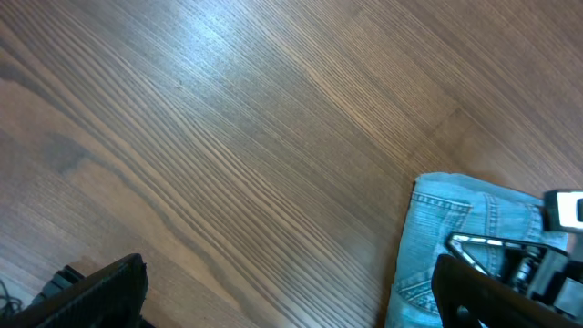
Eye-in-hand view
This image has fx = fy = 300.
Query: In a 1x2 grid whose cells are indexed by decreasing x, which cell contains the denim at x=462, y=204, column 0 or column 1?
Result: Column 0
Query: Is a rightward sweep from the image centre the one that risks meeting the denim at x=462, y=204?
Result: Yes
